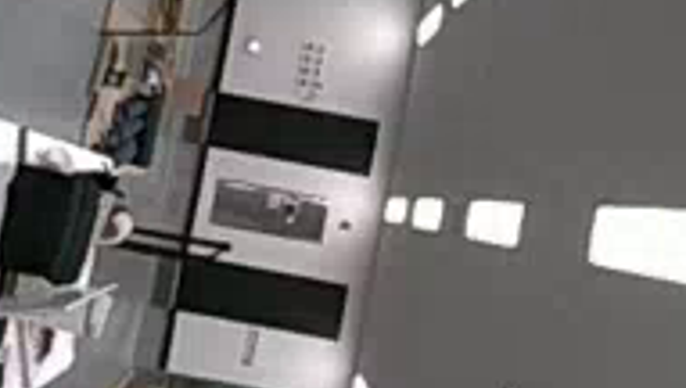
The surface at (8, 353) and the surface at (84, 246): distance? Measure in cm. 30.6 centimeters
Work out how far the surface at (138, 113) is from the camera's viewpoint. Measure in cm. 546.7 centimeters
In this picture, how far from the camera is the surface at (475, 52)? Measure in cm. 709.0 centimeters
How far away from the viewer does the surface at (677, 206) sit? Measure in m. 3.107 meters
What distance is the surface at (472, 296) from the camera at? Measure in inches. 224.7 inches
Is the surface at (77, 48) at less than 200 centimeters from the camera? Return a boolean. False
